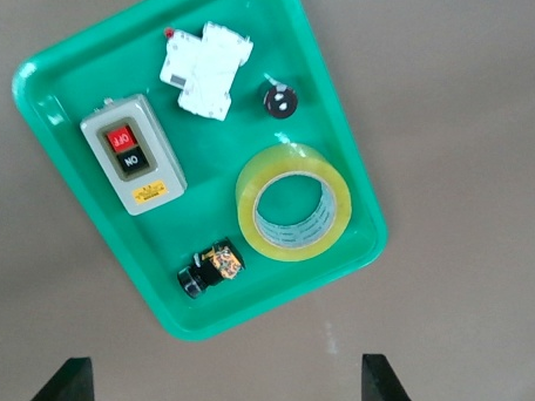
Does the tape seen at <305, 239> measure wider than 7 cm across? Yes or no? Yes
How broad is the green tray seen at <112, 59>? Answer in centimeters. It measures about 25.9 cm.
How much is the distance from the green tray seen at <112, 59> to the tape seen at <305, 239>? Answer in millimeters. ~250 mm
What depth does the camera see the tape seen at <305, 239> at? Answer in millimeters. It's about 459 mm away.
